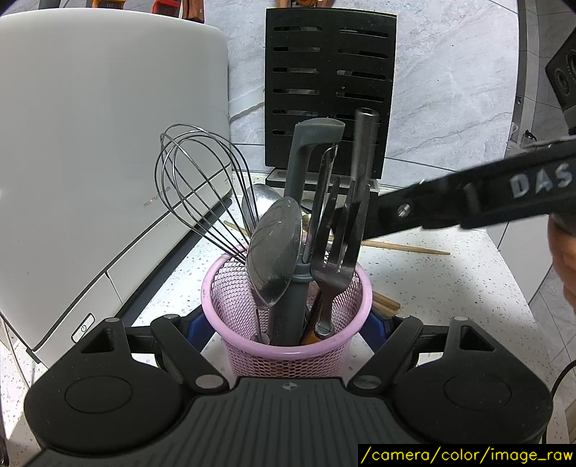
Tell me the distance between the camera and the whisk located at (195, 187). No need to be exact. 28 centimeters
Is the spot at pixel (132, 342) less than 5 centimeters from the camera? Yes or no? no
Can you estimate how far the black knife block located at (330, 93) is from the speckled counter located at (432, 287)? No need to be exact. 24 centimeters
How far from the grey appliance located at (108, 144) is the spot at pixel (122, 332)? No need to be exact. 14 centimeters
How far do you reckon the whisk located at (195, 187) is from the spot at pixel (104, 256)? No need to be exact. 14 centimeters
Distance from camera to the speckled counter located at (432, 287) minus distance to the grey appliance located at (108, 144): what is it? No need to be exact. 10 centimeters
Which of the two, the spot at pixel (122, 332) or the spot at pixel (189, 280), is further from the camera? the spot at pixel (189, 280)
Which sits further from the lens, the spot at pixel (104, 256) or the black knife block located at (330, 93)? the black knife block located at (330, 93)
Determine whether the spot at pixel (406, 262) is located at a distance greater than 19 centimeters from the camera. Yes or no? yes
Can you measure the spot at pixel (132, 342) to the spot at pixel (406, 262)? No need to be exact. 27 centimeters
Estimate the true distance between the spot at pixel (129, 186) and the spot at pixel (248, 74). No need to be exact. 23 centimeters
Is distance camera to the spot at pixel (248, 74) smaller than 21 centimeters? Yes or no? no
